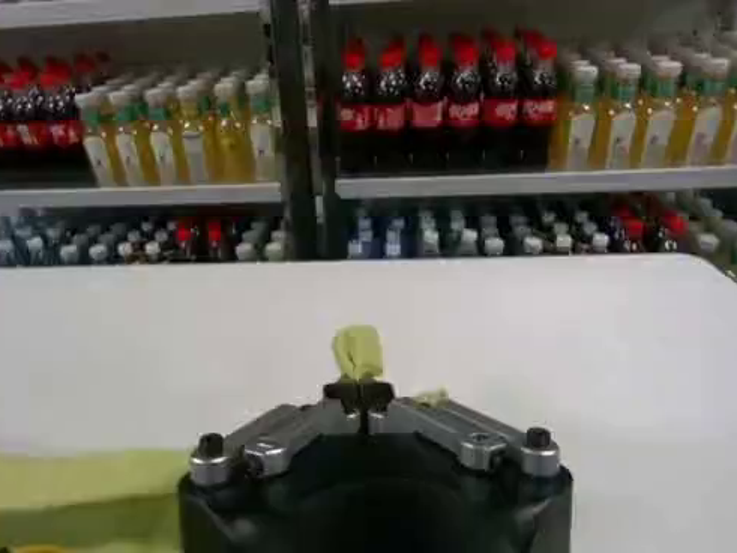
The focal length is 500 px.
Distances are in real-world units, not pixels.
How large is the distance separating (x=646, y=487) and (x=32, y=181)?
1240mm

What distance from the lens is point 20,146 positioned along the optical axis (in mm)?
1029

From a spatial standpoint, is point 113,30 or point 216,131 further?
point 113,30

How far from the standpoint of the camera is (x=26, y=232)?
119.1cm

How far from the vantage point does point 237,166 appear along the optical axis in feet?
3.41

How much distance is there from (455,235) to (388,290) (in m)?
0.64

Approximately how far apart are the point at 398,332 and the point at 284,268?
0.577ft

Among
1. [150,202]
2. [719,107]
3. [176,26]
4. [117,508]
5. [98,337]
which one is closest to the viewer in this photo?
[117,508]

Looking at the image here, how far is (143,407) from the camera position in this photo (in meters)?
0.36

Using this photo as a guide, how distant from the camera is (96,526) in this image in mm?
266

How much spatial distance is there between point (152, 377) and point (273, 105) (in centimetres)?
61.7

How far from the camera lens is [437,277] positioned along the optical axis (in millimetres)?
520

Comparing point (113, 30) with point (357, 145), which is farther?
point (113, 30)

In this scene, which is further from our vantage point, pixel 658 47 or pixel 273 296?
pixel 658 47

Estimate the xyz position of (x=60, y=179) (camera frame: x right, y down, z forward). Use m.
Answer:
(-0.680, -0.214, 1.066)

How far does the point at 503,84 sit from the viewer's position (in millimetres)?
944

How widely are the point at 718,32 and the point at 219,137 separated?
45.22 inches

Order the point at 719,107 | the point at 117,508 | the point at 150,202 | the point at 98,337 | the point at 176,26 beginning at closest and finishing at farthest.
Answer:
1. the point at 117,508
2. the point at 98,337
3. the point at 719,107
4. the point at 150,202
5. the point at 176,26

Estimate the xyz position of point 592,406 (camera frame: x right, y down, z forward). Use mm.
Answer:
(156, 91, 351)

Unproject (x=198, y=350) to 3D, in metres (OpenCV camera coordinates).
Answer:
(-0.146, 0.064, 0.420)

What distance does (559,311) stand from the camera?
1.495 feet

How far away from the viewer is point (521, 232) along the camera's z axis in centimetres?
111.3

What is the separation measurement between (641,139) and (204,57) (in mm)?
1006
